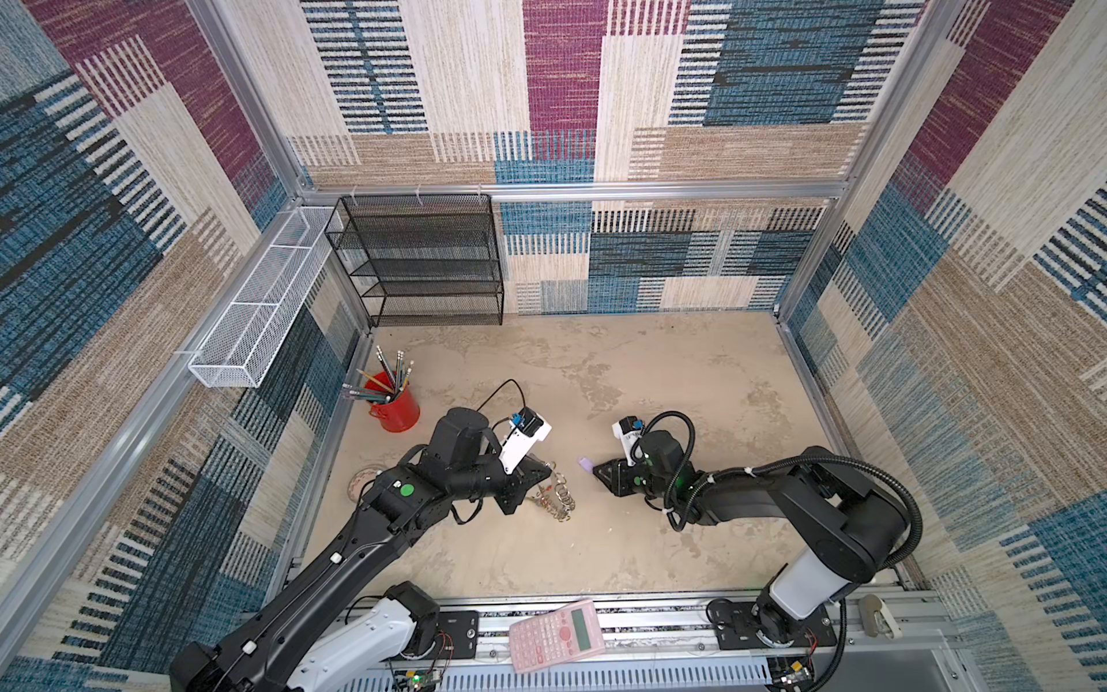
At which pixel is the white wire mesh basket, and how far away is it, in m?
(234, 350), 0.713 m
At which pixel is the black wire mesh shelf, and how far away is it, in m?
(435, 259), 1.115 m
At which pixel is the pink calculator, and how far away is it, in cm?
(572, 633), 74.0 cm
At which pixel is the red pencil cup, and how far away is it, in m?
(395, 404), 0.924 m
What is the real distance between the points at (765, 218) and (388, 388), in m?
0.96
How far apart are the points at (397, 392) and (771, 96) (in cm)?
95.8
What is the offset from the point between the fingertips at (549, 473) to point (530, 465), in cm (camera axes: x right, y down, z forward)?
-2.8, -2.8, -6.1
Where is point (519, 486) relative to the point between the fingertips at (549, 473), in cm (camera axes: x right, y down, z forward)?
-4.0, -0.9, -10.3
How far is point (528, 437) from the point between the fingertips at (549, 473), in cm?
12.1
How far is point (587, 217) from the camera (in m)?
1.04
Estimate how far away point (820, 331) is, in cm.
110.6
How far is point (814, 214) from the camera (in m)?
1.03
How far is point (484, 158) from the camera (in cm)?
91.5
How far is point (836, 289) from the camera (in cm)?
104.2
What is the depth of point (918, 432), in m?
0.81
